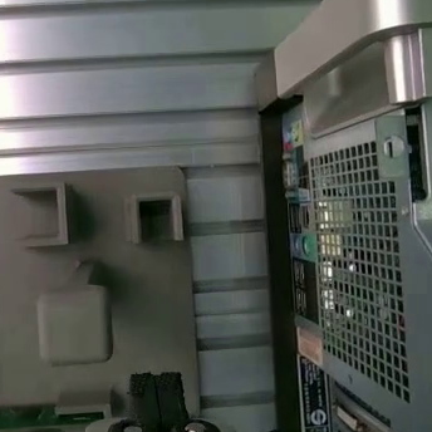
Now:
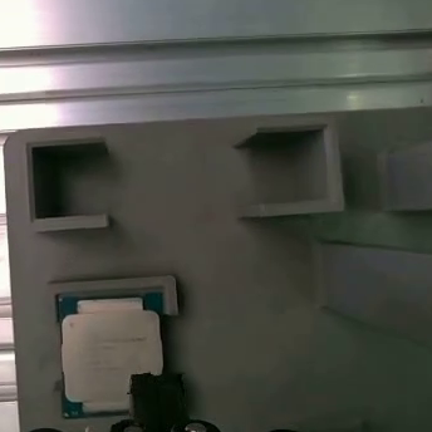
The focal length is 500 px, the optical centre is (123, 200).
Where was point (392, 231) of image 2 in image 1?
[136, 255]
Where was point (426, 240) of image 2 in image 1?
[160, 261]
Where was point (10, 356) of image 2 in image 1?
out of view
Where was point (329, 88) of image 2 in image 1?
[97, 152]
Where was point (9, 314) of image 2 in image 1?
out of view
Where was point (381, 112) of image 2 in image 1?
[129, 170]
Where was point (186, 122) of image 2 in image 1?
out of view
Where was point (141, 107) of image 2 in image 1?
out of view
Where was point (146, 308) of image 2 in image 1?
out of view
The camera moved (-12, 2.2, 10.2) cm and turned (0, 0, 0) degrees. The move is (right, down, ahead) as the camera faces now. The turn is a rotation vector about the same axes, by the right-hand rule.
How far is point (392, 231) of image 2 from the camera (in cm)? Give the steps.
Same point in image 1: (136, 255)
Lens distortion: small
Corrected for the turn = (136, 255) rotated by (0, 0, 0) degrees = (136, 255)
Shift in x = 136 - 392 = -256 px
Pixels from centre = 136 - 123 = 13 px
Depth = (focal length × move right - pixels from centre × move ahead) / shift = (500 × (-12) - 13 × 10.2) / (-256) = (-6000 - 132.6) / (-256) = -6132.6 / (-256) = 24.0 cm
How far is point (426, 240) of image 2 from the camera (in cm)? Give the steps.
Same point in image 1: (160, 261)
Lens distortion: small
Corrected for the turn = (160, 261) rotated by (0, 0, 0) degrees = (160, 261)
Shift in x = 160 - 426 = -266 px
Pixels from centre = 160 - 123 = 37 px
Depth = (focal length × move right - pixels from centre × move ahead) / shift = (500 × (-12) - 37 × 10.2) / (-266) = (-6000 - 377.4) / (-266) = -6377.4 / (-266) = 24.0 cm
